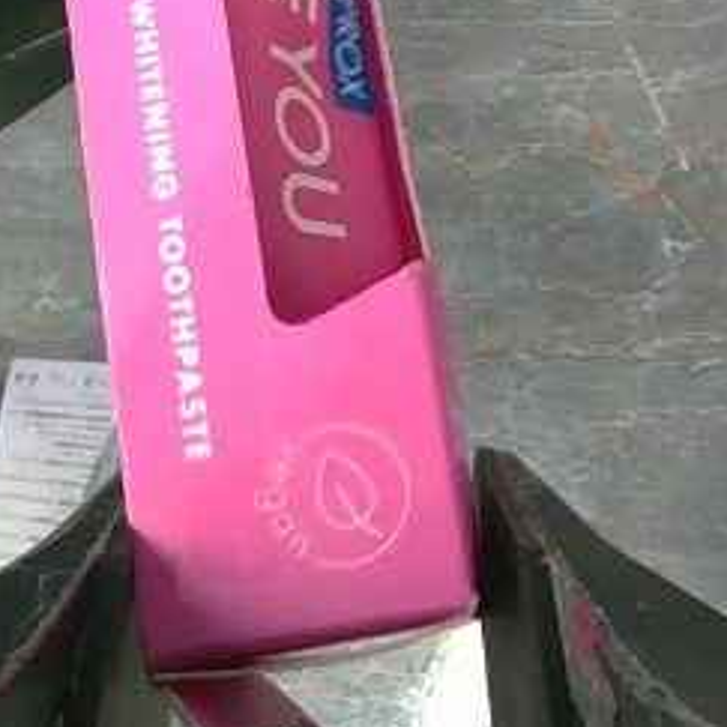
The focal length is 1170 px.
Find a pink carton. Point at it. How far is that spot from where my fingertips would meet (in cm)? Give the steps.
Where the fingertips would meet: at (330, 480), depth ≈ 14.9 cm
Pink carton: at (267, 276), depth ≈ 12.0 cm
Forward = object depth - fingertip depth = 12.0 - 14.9 = -2.9 cm
Right of the fingertips ≈ -0.6 cm
Down from the fingertips ≈ -2.5 cm
Straight-line distance = √(forward² + right² + down²) = √((-2.9)² + (-0.6)² + (-2.5)²) = 3.9 cm
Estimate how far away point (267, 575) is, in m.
0.11
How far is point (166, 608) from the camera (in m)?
0.11
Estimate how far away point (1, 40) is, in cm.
17.4
